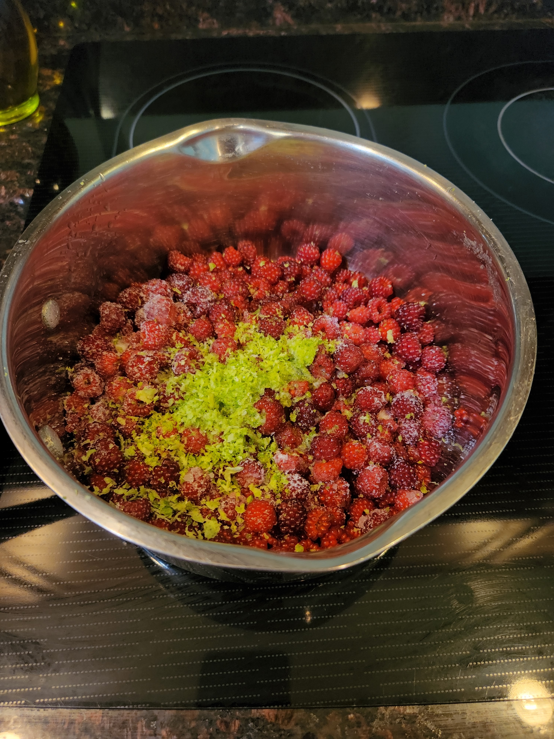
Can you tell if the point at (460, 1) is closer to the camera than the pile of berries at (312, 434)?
no
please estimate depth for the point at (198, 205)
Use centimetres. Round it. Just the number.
31
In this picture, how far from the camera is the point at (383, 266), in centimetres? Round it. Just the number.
32
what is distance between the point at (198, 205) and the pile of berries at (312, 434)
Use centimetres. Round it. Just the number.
13
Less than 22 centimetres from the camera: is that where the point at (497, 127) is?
no
